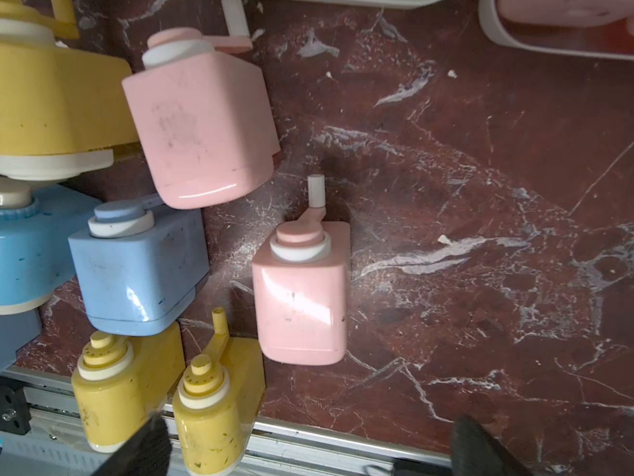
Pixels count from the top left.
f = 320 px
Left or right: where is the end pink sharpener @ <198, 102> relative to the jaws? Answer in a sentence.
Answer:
I'm going with left.
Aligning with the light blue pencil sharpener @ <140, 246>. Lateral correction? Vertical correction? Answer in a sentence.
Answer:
Jog 9.8 centimetres left and 0.5 centimetres up.
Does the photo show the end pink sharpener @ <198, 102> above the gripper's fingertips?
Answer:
Yes.
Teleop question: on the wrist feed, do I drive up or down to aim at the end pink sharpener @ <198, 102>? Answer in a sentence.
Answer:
Camera frame says up.
